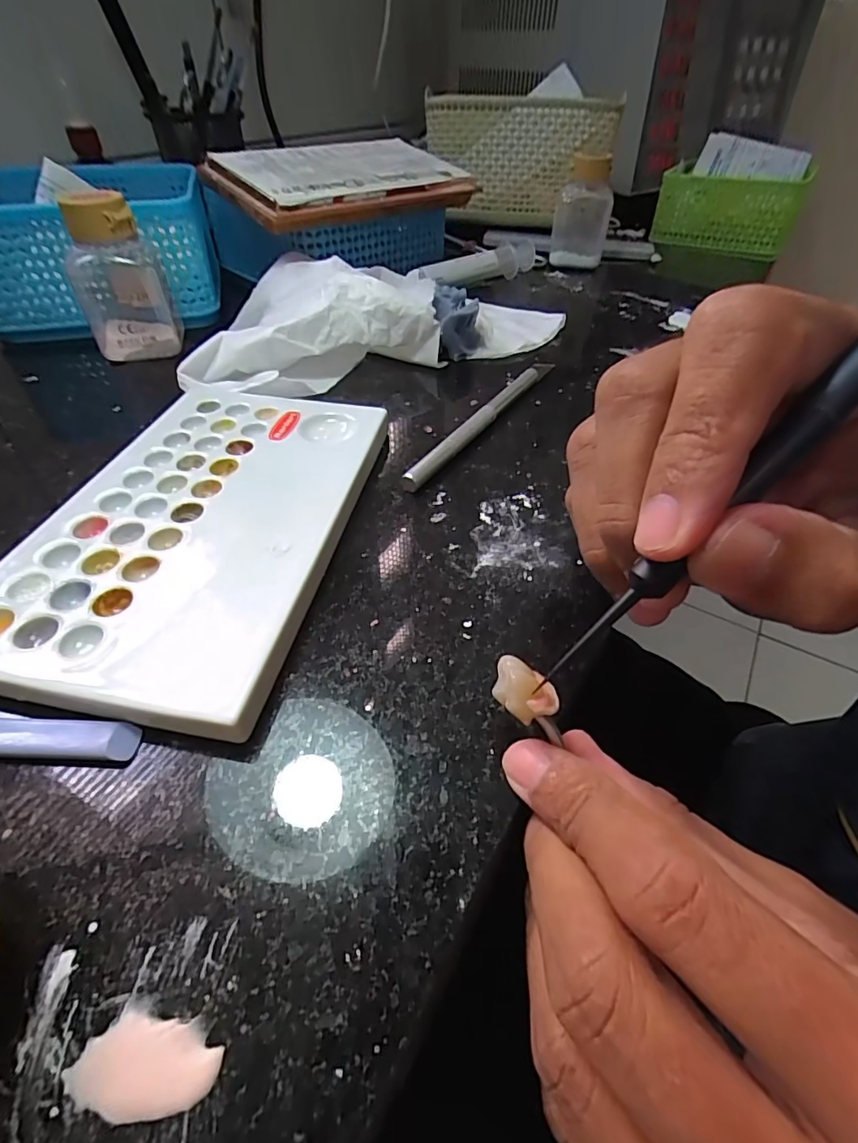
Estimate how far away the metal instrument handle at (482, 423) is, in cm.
23.6
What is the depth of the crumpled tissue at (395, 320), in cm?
28.1
